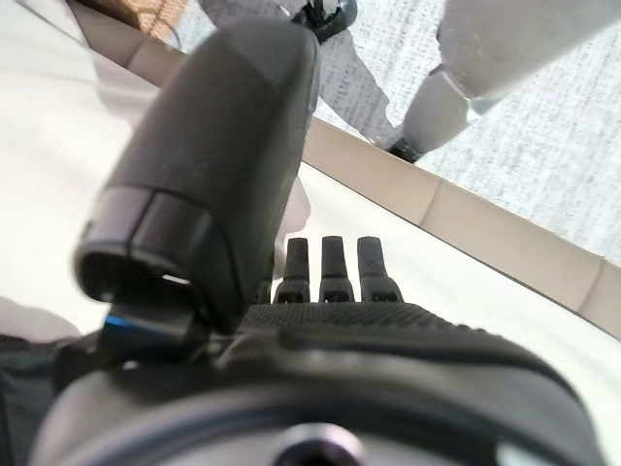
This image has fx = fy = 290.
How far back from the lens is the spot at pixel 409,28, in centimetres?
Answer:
~57.2 centimetres
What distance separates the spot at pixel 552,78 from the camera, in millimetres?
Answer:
~547 millimetres
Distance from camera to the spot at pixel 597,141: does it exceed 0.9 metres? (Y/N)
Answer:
N
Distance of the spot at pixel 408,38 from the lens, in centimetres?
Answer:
~57.5 centimetres
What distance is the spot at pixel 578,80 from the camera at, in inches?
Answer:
~21.3 inches
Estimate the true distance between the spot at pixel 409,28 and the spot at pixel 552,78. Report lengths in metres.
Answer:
~0.284 metres
